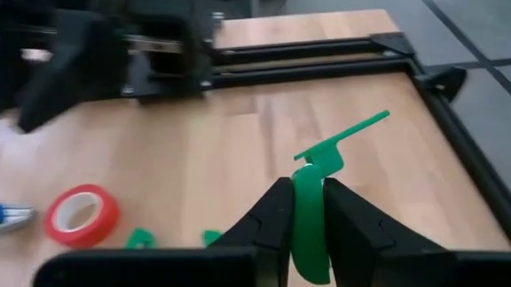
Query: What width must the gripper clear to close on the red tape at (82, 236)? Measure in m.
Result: 0.066 m
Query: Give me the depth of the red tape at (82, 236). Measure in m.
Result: 0.274 m
